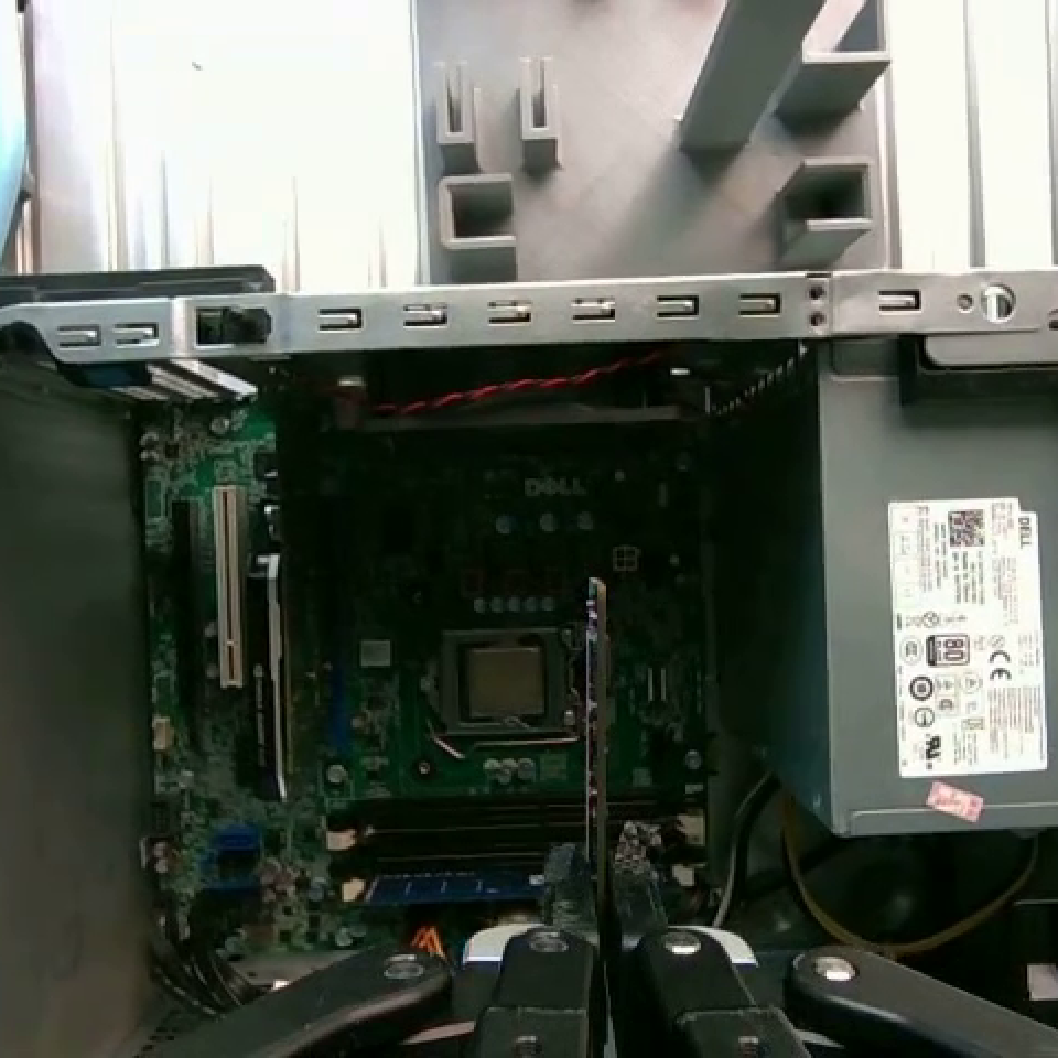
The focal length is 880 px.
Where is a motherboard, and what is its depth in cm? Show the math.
Pixel: (371, 596)
Endpoints: (150, 680), (707, 671)
Apparent size = √((707 − 150)² + (680 − 671)²) = 557 px
Physical size ≈ 24.4 cm
Depth = focal length × physical size / apparent size = 880 × 24.4 / 557 = 38.5 cm
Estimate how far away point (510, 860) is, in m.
0.375
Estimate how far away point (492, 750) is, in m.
0.384
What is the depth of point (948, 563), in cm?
24.4
